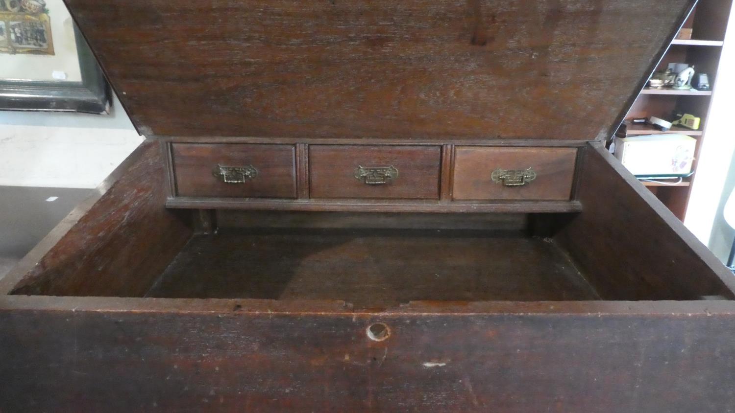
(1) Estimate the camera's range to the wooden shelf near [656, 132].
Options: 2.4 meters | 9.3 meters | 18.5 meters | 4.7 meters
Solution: 2.4 meters
